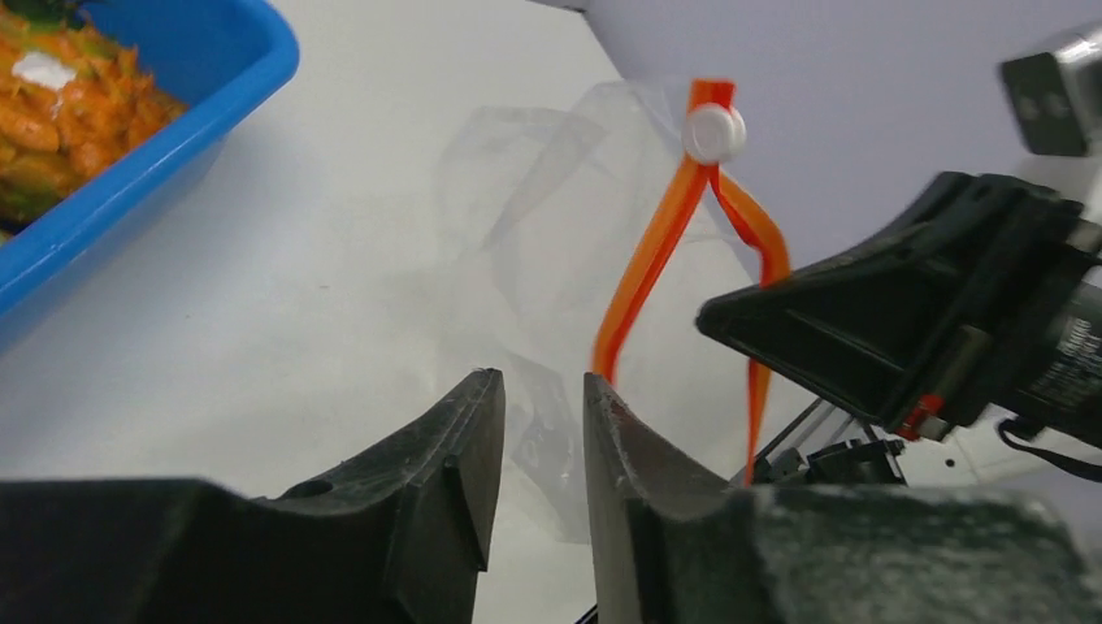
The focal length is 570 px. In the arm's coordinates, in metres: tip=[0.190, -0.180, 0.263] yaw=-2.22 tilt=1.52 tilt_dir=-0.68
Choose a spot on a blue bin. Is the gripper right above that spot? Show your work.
Blue bin: at (216, 44)
Spot straight below the gripper: (301, 559)
Offset right in the picture ≈ -0.147 m
Offset up in the picture ≈ 0.266 m
Picture right, in the arm's axes = (cos(yaw), sin(yaw)) = (cos(-2.22), sin(-2.22)) = (-0.605, -0.797)
Picture up, in the arm's axes = (-sin(yaw), cos(yaw)) = (0.797, -0.605)
Move = offset right × picture right + offset up × picture up = -0.147 × (-0.605, -0.797) + 0.266 × (0.797, -0.605) = (0.301, -0.044) m
Goal = tip + move = (0.190, -0.180) + (0.301, -0.044) = (0.491, -0.224) m
Length of the move = √(0.301² + (-0.044)²) = 0.304 m
Lined up (within 0.02 m)? 0.304 ≥ 0.02, so no
